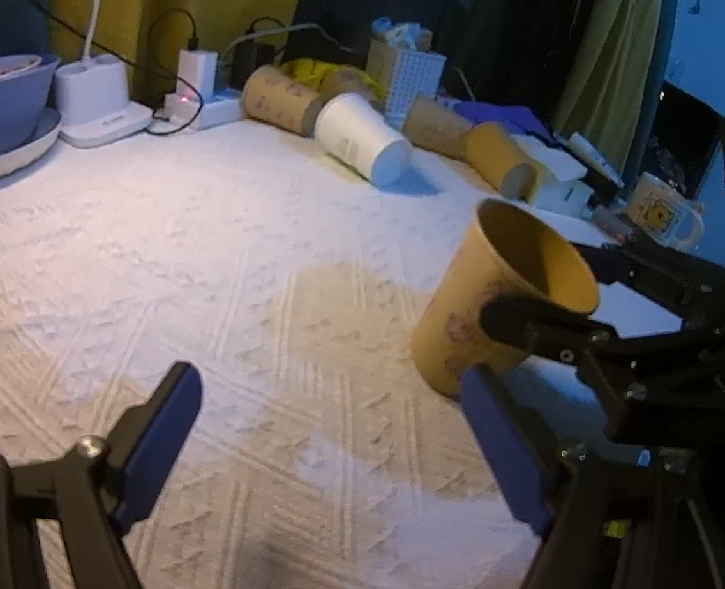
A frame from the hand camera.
I want to know how far the mug near (662, 218) is from the camera. Measure in cm. Answer in JSON. Answer: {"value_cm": 44.4}
Pick the farther one: the point at (551, 14) or the point at (427, 52). Answer in JSON. Answer: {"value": "point at (551, 14)"}
Find the distance between the point at (293, 498) and the camera. Measure in cm. Answer in JSON. Answer: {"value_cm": 13.7}
